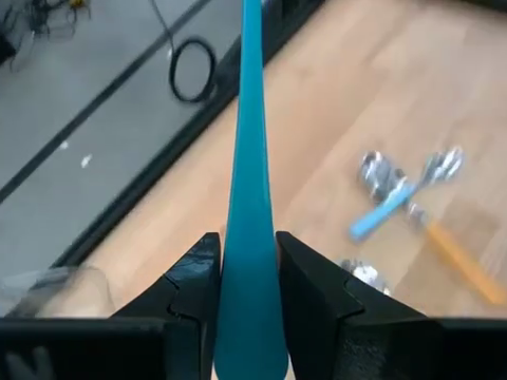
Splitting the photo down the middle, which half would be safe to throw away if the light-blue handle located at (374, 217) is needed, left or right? Left
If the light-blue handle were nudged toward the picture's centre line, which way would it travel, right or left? Left
